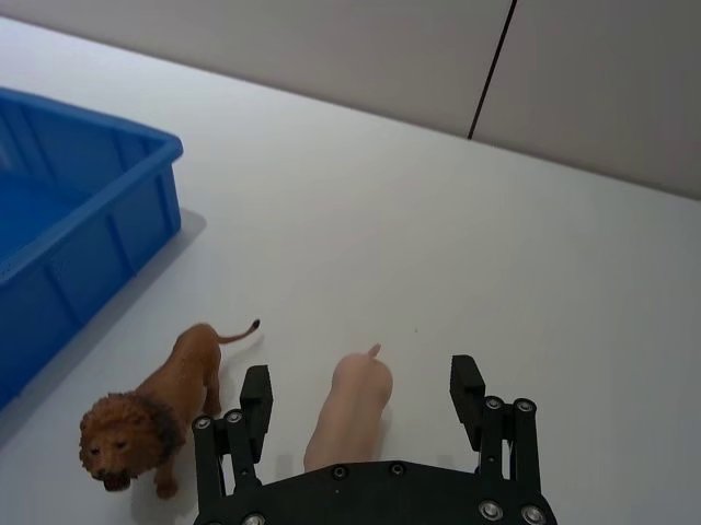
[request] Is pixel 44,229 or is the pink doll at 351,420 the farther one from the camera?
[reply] pixel 44,229
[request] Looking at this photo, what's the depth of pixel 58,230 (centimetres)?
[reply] 21.7 cm
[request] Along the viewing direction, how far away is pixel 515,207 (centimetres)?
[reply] 39.6 cm
